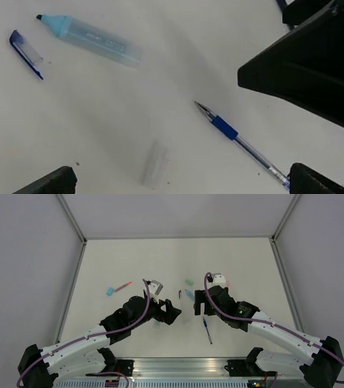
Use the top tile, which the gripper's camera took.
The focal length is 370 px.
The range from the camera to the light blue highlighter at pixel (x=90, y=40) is 34.2 cm.
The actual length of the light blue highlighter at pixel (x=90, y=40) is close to 10.1 cm.
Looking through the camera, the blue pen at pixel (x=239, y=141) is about 37.6 cm away.
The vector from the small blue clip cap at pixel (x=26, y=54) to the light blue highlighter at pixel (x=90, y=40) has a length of 5.7 cm.
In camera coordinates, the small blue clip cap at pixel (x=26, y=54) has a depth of 32.5 cm.
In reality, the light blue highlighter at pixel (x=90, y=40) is 2.3 cm wide.
